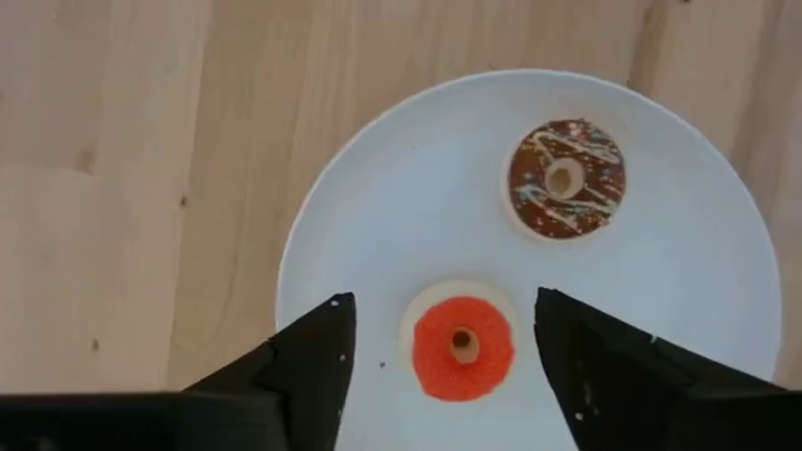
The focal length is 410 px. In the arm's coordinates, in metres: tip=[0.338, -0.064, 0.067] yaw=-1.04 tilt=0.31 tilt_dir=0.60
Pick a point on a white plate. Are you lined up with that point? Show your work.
White plate: at (302, 237)
Spot straight below the gripper: (431, 267)
Offset right in the picture ≈ -0.055 m
Offset up in the picture ≈ 0.014 m
Picture right, in the arm's axes = (cos(yaw), sin(yaw)) = (cos(-1.04), sin(-1.04)) = (0.506, -0.862)
Picture up, in the arm's axes = (-sin(yaw), cos(yaw)) = (0.862, 0.506)
Move = offset right × picture right + offset up × picture up = -0.055 × (0.506, -0.862) + 0.014 × (0.862, 0.506) = (-0.016, 0.054) m
Target = tip + move = (0.338, -0.064) + (-0.016, 0.054) = (0.322, -0.010) m
Distance to move = √((-0.016)² + 0.054²) = 0.056 m
Lined up (within 0.02 m)? 0.056 ≥ 0.02, so no
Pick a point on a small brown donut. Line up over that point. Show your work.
Small brown donut: at (565, 178)
Spot straight below the gripper: (431, 267)
Offset right in the picture ≈ 0.055 m
Offset up in the picture ≈ 0.038 m
Picture right, in the arm's axes = (cos(yaw), sin(yaw)) = (cos(-1.04), sin(-1.04)) = (0.506, -0.862)
Picture up, in the arm's axes = (-sin(yaw), cos(yaw)) = (0.862, 0.506)
Move = offset right × picture right + offset up × picture up = 0.055 × (0.506, -0.862) + 0.038 × (0.862, 0.506) = (0.061, -0.028) m
Target = tip + move = (0.338, -0.064) + (0.061, -0.028) = (0.399, -0.092) m
Distance to move = √(0.061² + (-0.028)²) = 0.067 m
Lined up to begin with (within 0.02 m)? 0.067 ≥ 0.02, so no
